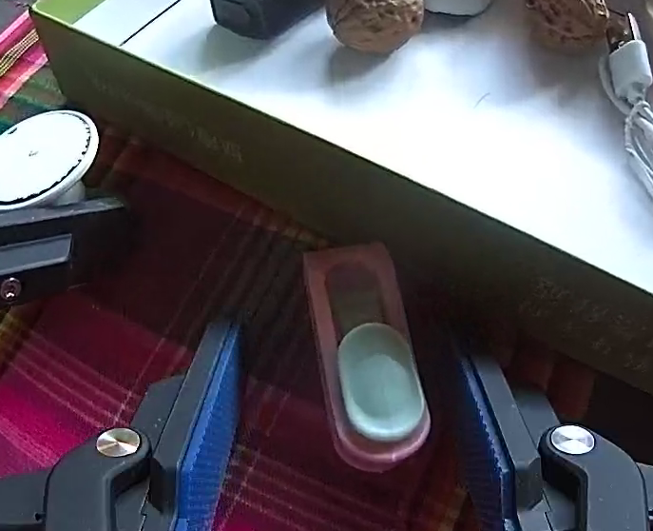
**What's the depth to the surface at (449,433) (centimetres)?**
Roughly 12.0 cm.

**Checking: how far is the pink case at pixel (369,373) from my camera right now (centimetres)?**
It's 10.6 cm away.

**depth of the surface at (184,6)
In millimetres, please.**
193 mm or so.

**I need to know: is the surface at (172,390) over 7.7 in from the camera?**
no

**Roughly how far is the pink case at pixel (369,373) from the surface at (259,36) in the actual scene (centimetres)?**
I get 12.1 cm.

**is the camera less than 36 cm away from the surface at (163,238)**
yes

